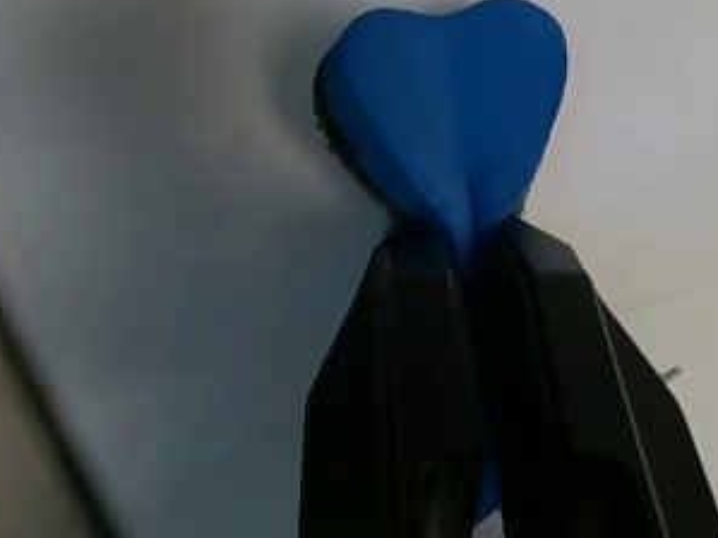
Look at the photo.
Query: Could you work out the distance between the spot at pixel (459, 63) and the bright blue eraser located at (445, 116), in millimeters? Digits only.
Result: 9
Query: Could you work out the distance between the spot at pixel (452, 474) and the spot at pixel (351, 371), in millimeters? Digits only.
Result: 15
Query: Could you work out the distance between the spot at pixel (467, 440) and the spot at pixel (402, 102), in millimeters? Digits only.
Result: 61
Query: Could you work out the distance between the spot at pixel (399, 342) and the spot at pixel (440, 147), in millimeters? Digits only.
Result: 43
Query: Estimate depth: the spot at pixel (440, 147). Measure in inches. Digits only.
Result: 5.1
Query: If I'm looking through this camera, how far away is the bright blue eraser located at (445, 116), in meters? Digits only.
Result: 0.132
